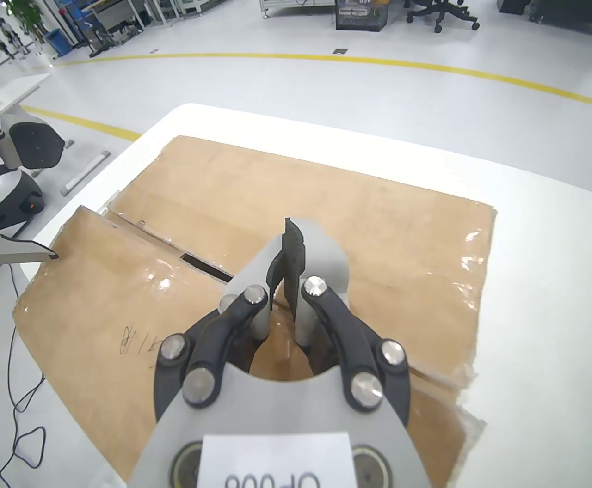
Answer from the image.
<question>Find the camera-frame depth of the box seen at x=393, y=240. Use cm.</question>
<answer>~14.1 cm</answer>
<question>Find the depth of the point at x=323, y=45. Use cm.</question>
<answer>~203.9 cm</answer>
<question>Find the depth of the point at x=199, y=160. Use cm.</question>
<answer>~22.6 cm</answer>
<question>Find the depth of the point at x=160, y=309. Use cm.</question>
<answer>~14.8 cm</answer>
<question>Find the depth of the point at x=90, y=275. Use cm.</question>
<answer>~17.3 cm</answer>
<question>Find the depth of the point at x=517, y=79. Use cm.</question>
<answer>~136.1 cm</answer>
